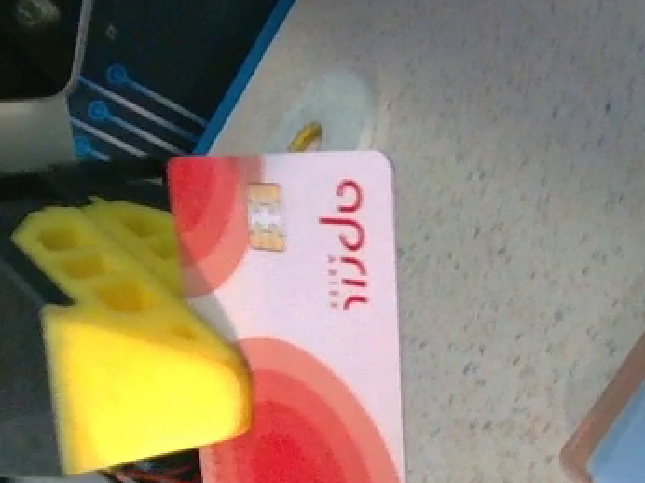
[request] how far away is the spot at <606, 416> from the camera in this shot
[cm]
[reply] Close to 25.0 centimeters.
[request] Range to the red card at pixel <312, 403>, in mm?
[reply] Around 120 millimeters.
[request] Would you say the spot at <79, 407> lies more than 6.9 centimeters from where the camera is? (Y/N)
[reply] Y.
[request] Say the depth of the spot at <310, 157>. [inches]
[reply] Its depth is about 4.4 inches.
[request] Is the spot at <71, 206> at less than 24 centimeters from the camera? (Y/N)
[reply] Y.
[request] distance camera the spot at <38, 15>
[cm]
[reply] Around 16.2 centimeters.
